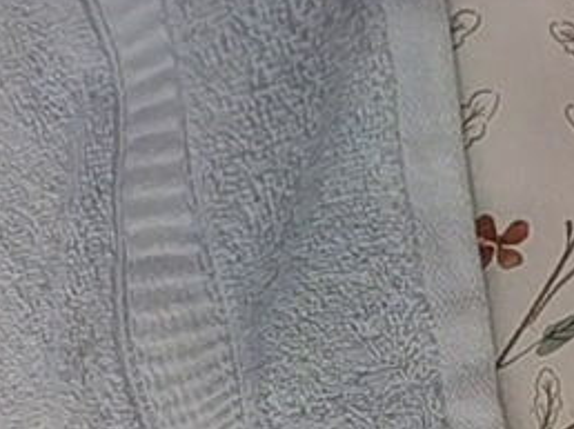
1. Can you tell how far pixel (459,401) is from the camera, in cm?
Maybe 17.3 centimeters.
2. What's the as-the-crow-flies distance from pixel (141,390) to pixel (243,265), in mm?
About 45 millimeters apart.
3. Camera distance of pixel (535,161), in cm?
I'd estimate 15.5 centimeters.
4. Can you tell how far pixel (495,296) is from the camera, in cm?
I'd say 16.5 centimeters.
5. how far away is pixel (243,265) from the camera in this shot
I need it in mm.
Close to 171 millimeters.
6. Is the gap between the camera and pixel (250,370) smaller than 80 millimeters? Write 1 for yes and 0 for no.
0
